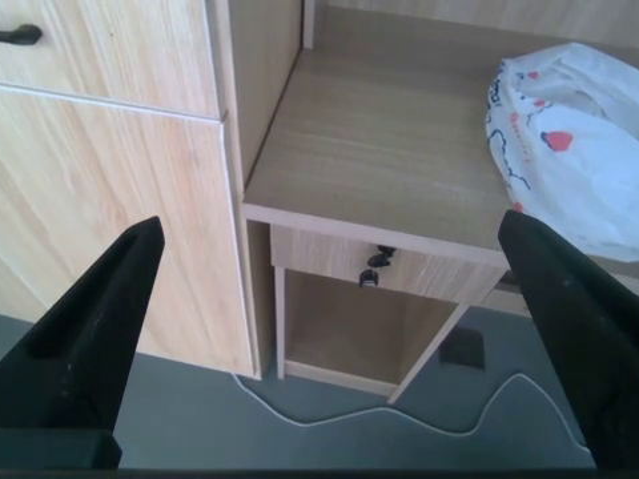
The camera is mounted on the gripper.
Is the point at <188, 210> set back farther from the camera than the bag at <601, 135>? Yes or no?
Yes
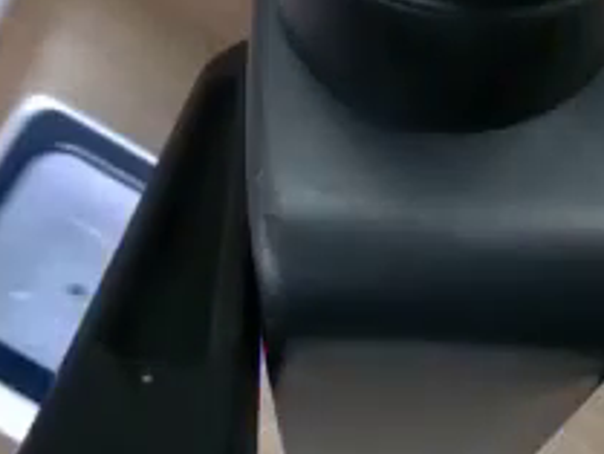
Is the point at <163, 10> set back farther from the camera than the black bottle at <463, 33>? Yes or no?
Yes
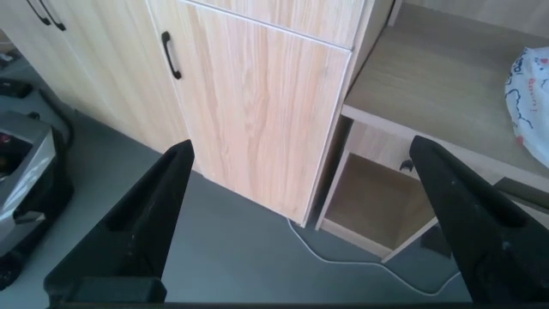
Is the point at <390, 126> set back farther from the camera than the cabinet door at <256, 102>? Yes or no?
No
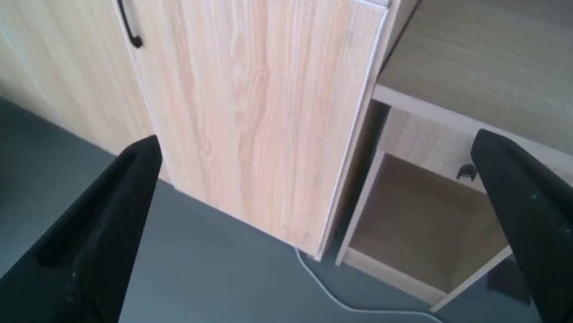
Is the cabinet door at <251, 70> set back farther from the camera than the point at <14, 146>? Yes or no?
No
